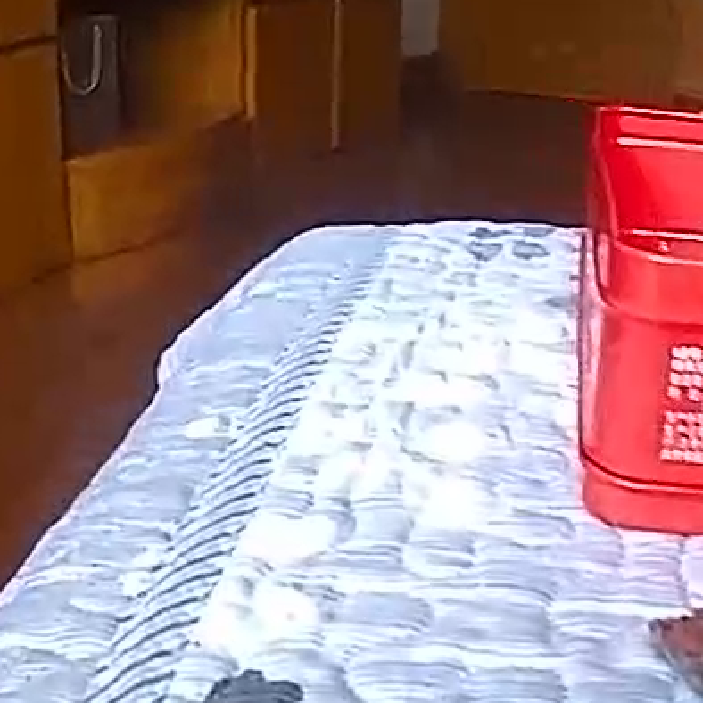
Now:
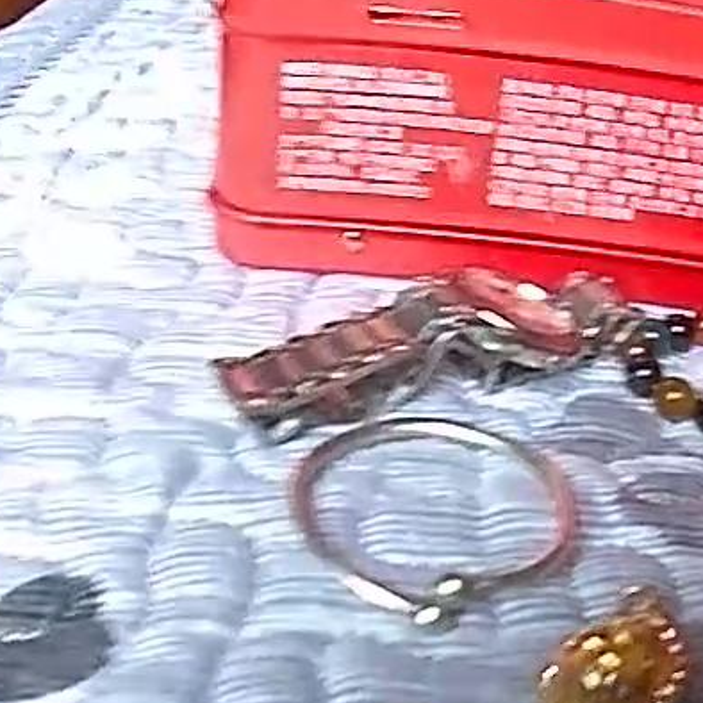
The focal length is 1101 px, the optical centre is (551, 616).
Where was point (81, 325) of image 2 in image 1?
[491, 579]
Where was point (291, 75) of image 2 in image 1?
[678, 360]
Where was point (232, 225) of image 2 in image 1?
[607, 490]
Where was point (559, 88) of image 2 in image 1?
out of view
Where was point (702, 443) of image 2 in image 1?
out of view
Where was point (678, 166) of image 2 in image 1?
out of view
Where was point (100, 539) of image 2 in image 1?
out of view
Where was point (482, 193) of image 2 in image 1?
out of view
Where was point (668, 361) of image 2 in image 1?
out of view
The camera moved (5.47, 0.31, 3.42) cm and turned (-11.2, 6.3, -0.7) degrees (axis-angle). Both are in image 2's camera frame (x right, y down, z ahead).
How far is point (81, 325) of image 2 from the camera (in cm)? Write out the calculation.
Match in image 1: (491, 579)
Lens distortion: too large to triangulate
Depth ≈ 20.1 cm
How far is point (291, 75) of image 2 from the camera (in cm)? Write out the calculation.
Match in image 1: (678, 360)
Lens distortion: too large to triangulate
Depth ≈ 19.2 cm
